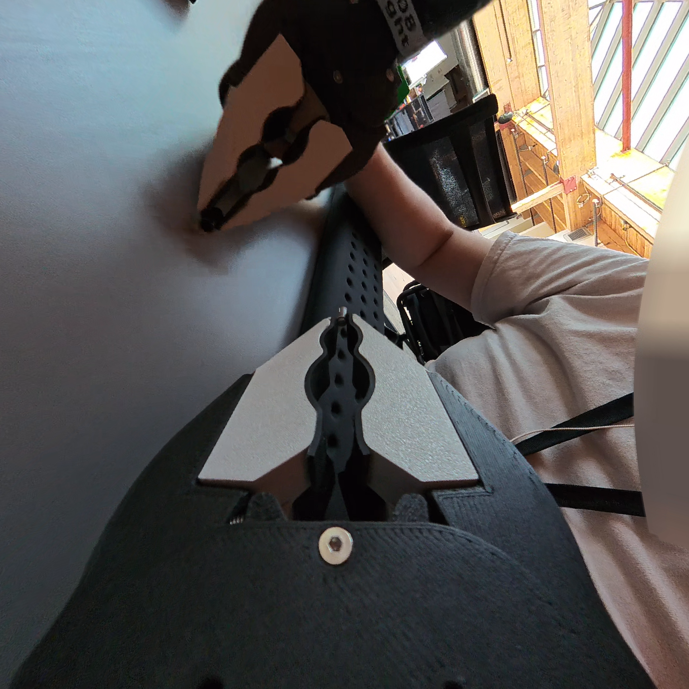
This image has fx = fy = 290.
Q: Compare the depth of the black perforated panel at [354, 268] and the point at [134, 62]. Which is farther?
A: the black perforated panel at [354, 268]
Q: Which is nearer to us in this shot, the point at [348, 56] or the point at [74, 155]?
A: the point at [74, 155]
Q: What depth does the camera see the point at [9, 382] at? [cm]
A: 8.4 cm
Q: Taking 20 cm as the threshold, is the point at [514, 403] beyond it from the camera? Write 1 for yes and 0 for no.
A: 1
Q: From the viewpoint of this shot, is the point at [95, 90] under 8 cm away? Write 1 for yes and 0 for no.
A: 0
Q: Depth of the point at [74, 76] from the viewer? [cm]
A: 13.2 cm
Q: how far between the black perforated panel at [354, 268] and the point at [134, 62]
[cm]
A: 19.7 cm
